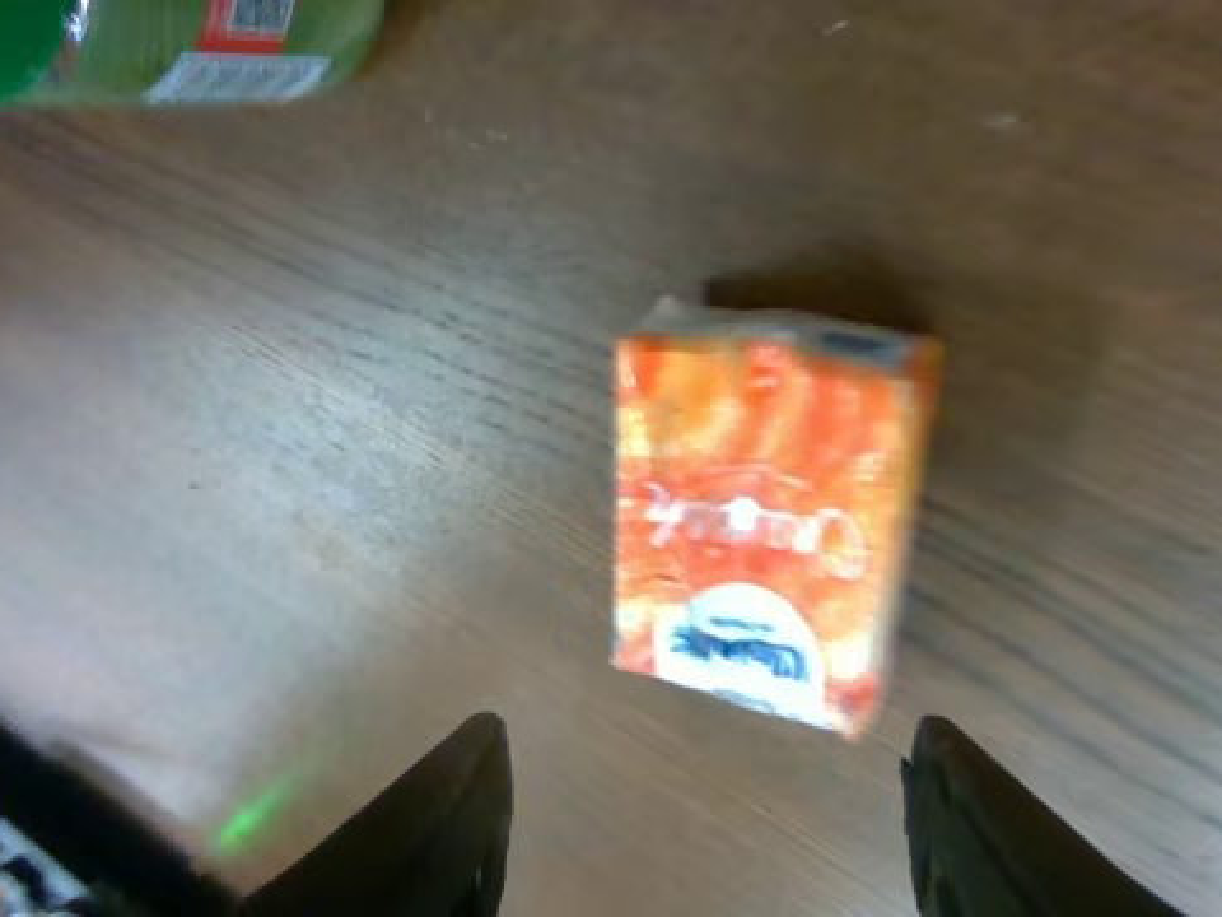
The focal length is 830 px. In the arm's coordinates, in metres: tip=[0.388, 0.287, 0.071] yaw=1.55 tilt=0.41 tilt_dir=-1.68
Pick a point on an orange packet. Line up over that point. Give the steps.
Orange packet: at (775, 403)
Going straight down, the gripper lands at: (828, 555)
Error right in the image ≈ -0.011 m
Error up in the image ≈ 0.025 m
Image right, in the arm's axes = (cos(yaw), sin(yaw)) = (cos(1.55), sin(1.55)) = (0.021, 1.000)
Image up, in the arm's axes = (-sin(yaw), cos(yaw)) = (-1.000, 0.021)
Move = error right × image right + error up × image up = -0.011 × (0.021, 1.000) + 0.025 × (-1.000, 0.021) = (-0.025, -0.010) m
Target = tip + move = (0.388, 0.287) + (-0.025, -0.010) = (0.363, 0.277) m
Distance to move = √((-0.025)² + (-0.010)²) = 0.027 m
Lined up before the move (within 0.02 m)? 0.027 ≥ 0.02, so no
